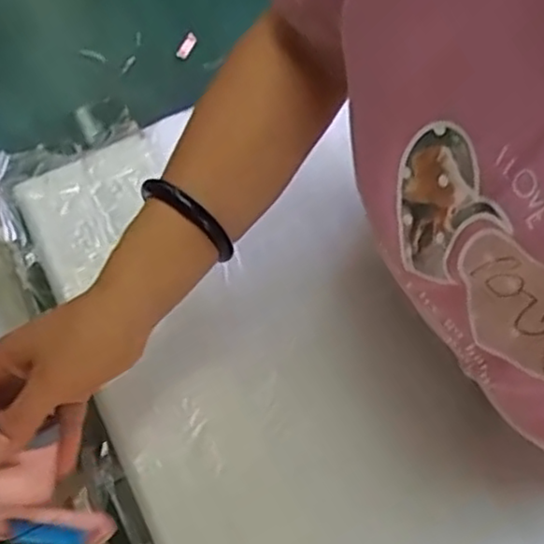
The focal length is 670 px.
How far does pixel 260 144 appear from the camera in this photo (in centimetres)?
42.7

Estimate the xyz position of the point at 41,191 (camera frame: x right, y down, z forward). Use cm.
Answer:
(-18.6, -6.4, 54.5)

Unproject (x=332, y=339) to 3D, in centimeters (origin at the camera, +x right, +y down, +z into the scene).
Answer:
(4.6, 5.5, 53.4)

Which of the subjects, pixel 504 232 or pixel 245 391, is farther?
pixel 245 391

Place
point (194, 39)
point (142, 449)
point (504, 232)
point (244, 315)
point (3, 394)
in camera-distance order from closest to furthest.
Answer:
point (504, 232) < point (3, 394) < point (142, 449) < point (244, 315) < point (194, 39)

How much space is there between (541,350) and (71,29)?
497 millimetres

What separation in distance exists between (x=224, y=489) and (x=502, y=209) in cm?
28.6

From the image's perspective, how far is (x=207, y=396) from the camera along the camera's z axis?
0.496 meters

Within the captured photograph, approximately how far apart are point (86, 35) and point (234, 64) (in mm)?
254

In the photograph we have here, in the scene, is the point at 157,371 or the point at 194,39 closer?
the point at 157,371

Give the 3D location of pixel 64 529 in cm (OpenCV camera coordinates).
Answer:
(-12.8, 15.9, 38.8)

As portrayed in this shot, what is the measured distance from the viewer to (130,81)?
2.063 feet

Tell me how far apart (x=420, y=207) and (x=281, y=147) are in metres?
0.120

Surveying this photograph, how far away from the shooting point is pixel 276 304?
0.525 m

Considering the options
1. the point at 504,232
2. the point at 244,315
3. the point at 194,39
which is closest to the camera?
the point at 504,232

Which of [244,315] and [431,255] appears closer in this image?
[431,255]

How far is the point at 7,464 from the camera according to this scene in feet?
1.177

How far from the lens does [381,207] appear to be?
0.365 meters

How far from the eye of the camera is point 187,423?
486 millimetres

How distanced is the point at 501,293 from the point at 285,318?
0.726 feet

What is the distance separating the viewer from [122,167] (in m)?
0.563

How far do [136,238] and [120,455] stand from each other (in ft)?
0.531

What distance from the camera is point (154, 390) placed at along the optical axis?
1.578 feet
